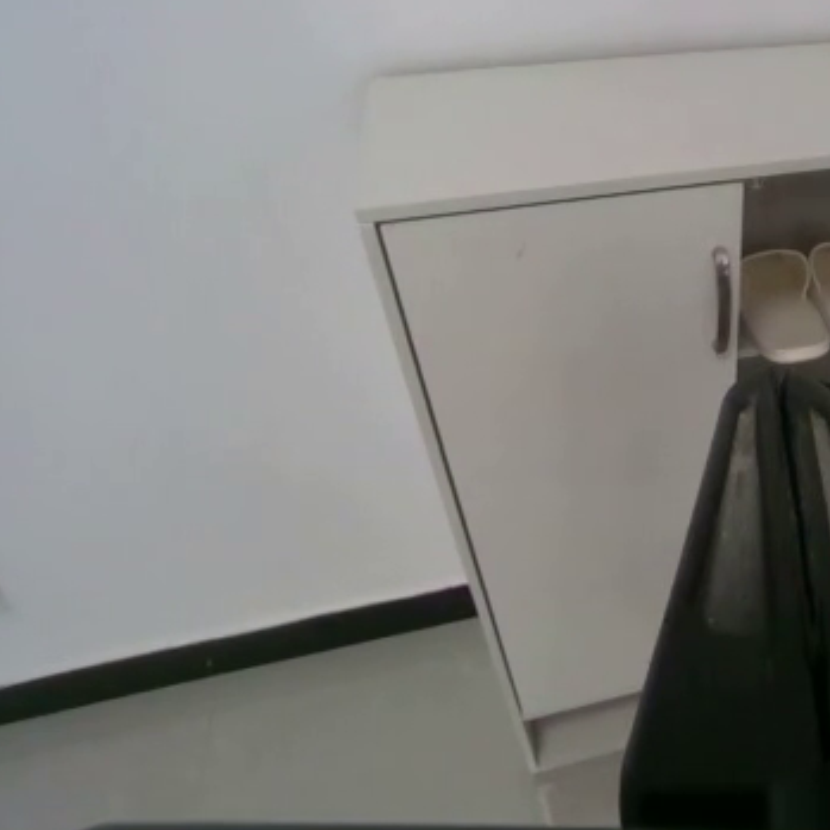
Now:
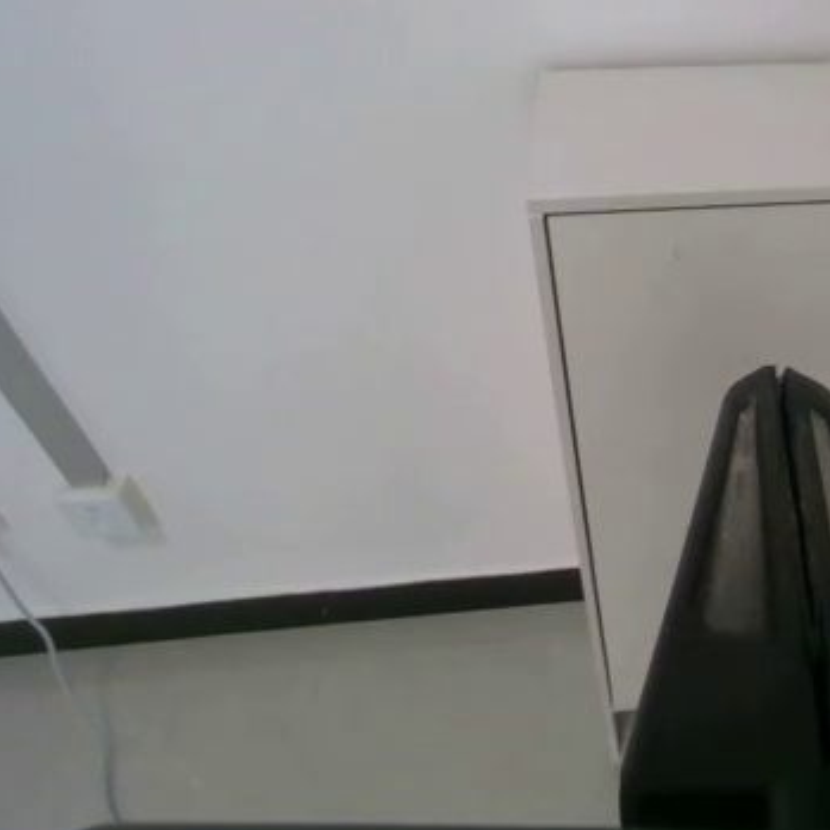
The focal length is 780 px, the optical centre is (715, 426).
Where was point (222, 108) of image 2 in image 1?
[14, 136]
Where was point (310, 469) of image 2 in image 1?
[173, 514]
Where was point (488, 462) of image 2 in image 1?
[368, 485]
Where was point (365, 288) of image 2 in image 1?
[208, 318]
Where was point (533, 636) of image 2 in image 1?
[439, 657]
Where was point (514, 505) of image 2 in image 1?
[402, 526]
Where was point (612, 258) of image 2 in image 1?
[452, 262]
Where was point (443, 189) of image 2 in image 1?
[281, 207]
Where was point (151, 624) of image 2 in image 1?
[6, 704]
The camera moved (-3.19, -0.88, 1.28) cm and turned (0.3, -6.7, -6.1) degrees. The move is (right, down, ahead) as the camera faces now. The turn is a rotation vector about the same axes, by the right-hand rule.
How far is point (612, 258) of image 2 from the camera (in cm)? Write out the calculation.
Same point in image 1: (452, 262)
Lens distortion: small
With the camera's turn undone = (452, 262) rotated by (-0.3, 6.7, 6.1) degrees = (568, 250)
Shift in x = 568 - 612 = -44 px
Pixels from centre = 568 - 715 = -147 px
Depth = (focal length × move right - pixels from centre × move ahead) / shift = (780 × (-3.19) - (-147) × 1.28) / (-44) = (-2488.2 - (-188.16)) / (-44) = -2300.04 / (-44) = 52.3 cm
